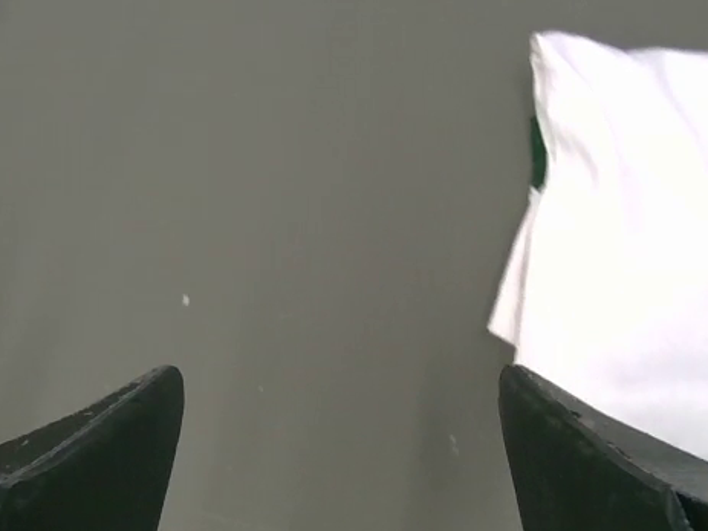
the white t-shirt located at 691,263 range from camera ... 11.1 in.
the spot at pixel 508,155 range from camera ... 14.0 in.
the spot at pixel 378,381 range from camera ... 12.6 in.
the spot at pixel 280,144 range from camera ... 15.7 in.
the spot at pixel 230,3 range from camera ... 18.3 in.
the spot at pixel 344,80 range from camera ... 16.0 in.
